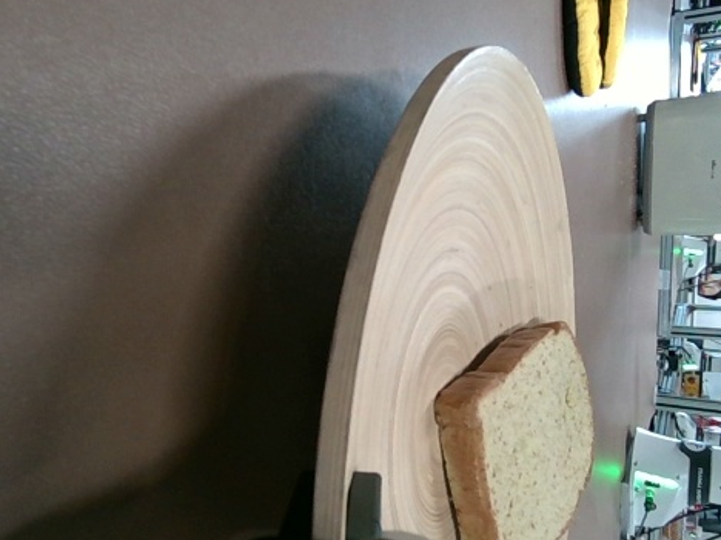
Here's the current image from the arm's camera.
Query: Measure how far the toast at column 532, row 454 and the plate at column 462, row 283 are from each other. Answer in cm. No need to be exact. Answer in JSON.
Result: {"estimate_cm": 9}
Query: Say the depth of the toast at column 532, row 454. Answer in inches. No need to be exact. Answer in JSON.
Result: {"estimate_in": 11}
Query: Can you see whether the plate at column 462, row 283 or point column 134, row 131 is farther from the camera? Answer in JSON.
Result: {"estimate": "plate at column 462, row 283"}
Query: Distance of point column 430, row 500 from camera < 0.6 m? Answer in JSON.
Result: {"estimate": true}
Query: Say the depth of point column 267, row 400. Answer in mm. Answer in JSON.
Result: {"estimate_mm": 186}
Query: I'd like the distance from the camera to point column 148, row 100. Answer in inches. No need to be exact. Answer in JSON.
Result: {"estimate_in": 6}
